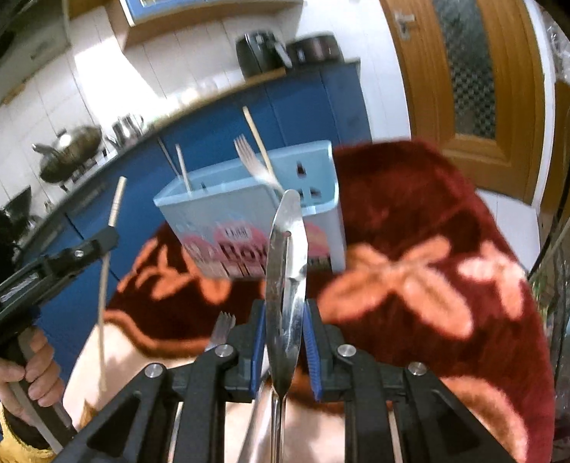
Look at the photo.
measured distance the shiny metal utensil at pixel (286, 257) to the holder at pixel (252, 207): 9cm
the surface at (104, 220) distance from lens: 56cm
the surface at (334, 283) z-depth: 21cm
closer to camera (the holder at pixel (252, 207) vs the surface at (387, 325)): The surface at (387, 325)
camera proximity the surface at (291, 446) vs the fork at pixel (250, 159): The surface at (291, 446)
